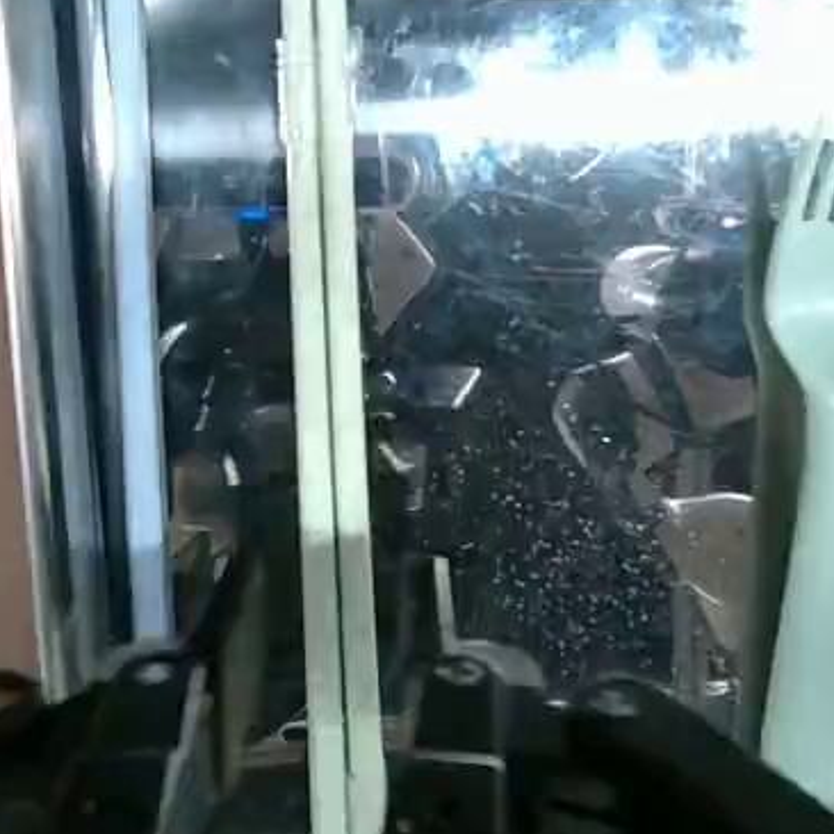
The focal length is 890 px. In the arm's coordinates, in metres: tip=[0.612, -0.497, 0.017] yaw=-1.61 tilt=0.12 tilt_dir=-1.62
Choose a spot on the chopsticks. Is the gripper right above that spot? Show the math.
Chopsticks: pixel (326, 349)
Going straight down, the gripper lands at: (332, 580)
Offset right in the picture ≈ 0.000 m
Offset up in the picture ≈ 0.043 m
Picture right, in the arm's axes = (cos(yaw), sin(yaw)) = (cos(-1.61), sin(-1.61)) = (-0.039, -0.999)
Picture up, in the arm's axes = (-sin(yaw), cos(yaw)) = (0.999, -0.039)
Move = offset right × picture right + offset up × picture up = 0.000 × (-0.039, -0.999) + 0.043 × (0.999, -0.039) = (0.043, -0.002) m
New position = tip + move = (0.612, -0.497) + (0.043, -0.002) = (0.655, -0.499) m
Length of the move = √(0.043² + (-0.002)²) = 0.043 m
Lined up (within 0.02 m)? 0.043 ≥ 0.02, so no
